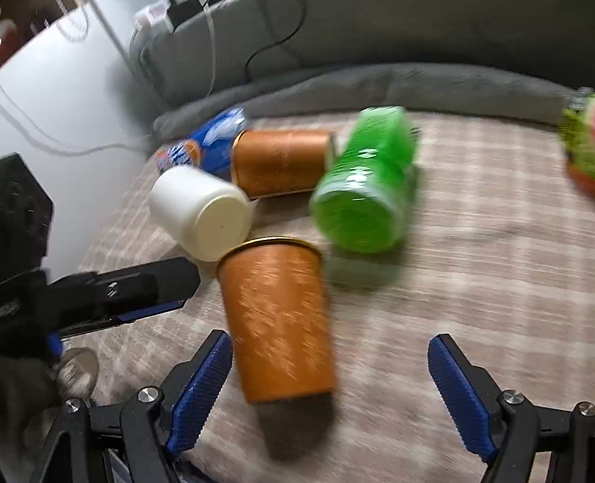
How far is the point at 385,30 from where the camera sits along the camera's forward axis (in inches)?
10.76

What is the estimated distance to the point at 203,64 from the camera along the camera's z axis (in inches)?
16.53

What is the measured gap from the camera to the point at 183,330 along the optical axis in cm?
23.6

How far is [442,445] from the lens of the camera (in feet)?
0.388

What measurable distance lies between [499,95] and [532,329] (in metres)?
0.243

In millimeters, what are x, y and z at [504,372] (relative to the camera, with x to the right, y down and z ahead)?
(119, 76, 127)

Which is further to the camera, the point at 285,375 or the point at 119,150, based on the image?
the point at 119,150

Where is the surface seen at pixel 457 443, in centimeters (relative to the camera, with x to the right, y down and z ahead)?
(8.6, 11.2, 11.6)

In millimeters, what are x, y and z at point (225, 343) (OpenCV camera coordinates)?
(-29, 40, 110)

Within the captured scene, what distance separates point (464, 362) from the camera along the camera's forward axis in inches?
3.25

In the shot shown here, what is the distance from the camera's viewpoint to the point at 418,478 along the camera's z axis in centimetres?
11.2

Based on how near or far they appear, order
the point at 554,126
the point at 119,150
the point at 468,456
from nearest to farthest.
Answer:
the point at 468,456 < the point at 554,126 < the point at 119,150

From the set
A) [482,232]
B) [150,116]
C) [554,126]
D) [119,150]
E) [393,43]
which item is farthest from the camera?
[150,116]

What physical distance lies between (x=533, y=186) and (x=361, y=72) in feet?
0.781

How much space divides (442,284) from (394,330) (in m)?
0.045

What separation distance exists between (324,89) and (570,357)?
375mm

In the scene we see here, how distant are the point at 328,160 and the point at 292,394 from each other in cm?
18.0

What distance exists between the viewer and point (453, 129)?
0.865ft

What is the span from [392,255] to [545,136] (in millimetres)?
227

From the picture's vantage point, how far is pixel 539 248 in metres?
0.160

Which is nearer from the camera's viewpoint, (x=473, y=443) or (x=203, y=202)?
(x=473, y=443)

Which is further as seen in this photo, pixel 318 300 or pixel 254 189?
pixel 254 189

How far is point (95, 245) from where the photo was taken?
0.411 m
